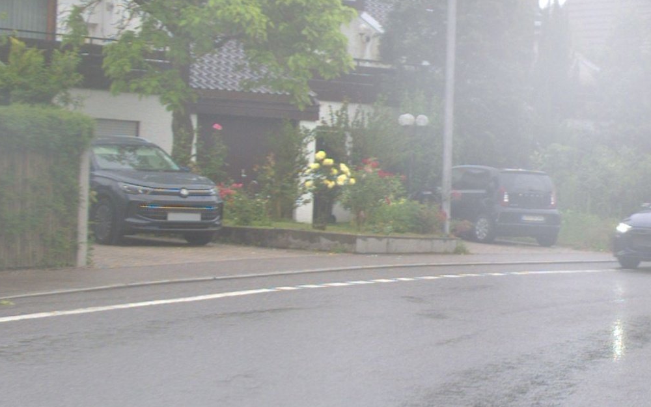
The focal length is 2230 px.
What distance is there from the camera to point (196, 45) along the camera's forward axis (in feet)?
145

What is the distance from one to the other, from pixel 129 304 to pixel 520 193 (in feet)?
65.1

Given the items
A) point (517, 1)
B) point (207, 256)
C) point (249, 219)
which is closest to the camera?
point (207, 256)

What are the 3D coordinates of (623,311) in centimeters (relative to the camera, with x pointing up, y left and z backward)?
(-115, -320, -2389)

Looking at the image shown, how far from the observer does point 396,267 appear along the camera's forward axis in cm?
3027

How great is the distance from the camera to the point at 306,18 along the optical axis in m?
38.1

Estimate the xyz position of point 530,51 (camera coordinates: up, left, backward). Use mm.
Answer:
(3377, -4601, -49893)

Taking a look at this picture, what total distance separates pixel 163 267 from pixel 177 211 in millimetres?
6626

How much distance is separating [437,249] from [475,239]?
4.96ft

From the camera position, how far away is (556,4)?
61.2m

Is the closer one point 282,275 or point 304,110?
point 282,275

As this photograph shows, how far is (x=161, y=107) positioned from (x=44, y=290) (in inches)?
818

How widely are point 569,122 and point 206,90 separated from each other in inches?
634

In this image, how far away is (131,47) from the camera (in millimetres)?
40919

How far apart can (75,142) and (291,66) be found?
11393 mm

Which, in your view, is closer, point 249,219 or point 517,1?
point 249,219

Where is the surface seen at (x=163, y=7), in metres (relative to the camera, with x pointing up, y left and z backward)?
(3.45, 2.86, -39.54)

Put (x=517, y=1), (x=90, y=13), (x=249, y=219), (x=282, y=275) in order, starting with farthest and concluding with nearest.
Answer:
(x=517, y=1)
(x=90, y=13)
(x=249, y=219)
(x=282, y=275)

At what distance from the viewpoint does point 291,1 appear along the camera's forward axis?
38.2 m

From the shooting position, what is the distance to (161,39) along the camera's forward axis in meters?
37.7

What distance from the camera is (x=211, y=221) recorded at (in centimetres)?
3393

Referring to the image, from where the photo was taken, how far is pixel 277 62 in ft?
132
